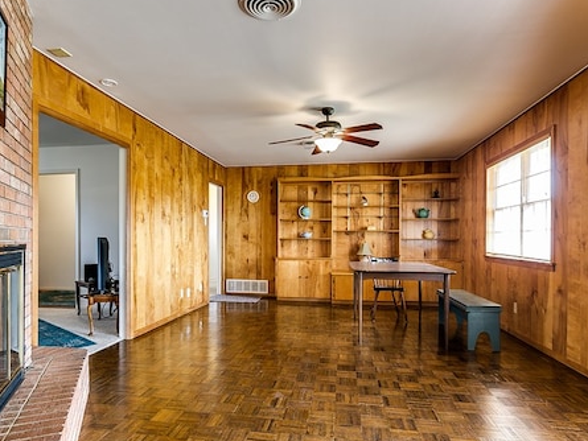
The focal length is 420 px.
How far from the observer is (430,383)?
3.09 metres

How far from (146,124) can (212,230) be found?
145 inches

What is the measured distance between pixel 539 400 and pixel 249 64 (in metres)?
3.06

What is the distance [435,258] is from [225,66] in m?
5.19

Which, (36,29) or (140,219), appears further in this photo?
(140,219)

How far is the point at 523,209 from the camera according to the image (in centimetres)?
462

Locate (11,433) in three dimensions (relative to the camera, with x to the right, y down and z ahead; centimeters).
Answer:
(-112, 84, 158)

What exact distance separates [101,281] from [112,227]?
1.88 meters

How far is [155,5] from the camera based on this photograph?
237 centimetres

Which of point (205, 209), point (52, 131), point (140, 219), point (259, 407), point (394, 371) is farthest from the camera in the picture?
point (205, 209)

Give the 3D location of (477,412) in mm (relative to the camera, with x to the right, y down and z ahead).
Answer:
(1115, 1175, 2588)

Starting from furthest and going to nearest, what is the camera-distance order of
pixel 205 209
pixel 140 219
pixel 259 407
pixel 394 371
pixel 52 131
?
1. pixel 205 209
2. pixel 52 131
3. pixel 140 219
4. pixel 394 371
5. pixel 259 407

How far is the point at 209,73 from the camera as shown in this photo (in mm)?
3326

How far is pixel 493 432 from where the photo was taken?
2327mm

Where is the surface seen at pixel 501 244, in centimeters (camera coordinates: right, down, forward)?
(251, 31, 528)

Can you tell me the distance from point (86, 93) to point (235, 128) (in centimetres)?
186

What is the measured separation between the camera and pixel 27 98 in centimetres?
246

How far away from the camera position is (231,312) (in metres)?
5.97

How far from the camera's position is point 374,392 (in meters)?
2.88

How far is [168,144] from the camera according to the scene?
5247mm

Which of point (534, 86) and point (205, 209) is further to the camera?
point (205, 209)

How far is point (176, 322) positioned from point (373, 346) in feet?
8.06

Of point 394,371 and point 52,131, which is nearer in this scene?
point 394,371
